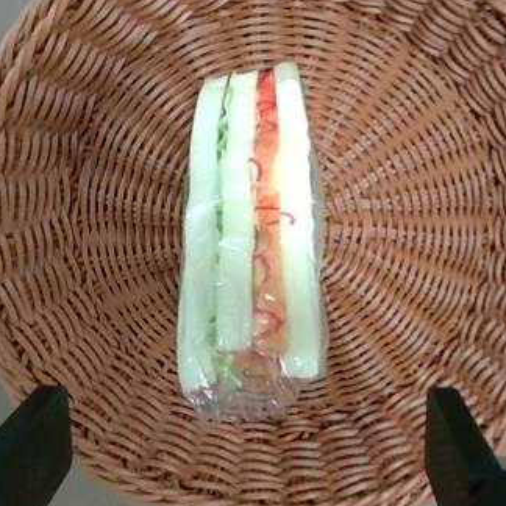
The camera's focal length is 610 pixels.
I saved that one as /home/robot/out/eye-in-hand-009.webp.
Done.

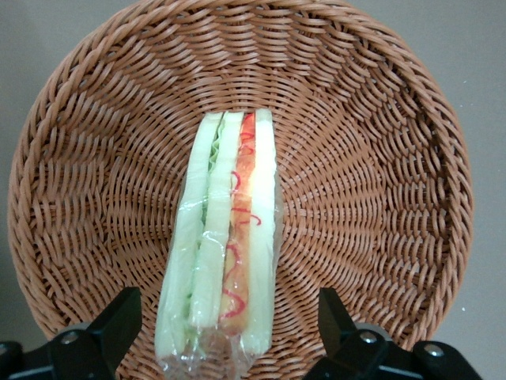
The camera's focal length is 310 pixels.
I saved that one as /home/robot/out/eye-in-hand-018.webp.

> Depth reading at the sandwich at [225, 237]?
147 mm
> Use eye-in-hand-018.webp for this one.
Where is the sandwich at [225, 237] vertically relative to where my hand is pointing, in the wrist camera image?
34 mm up
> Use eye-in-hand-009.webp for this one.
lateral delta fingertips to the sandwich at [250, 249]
5 mm left
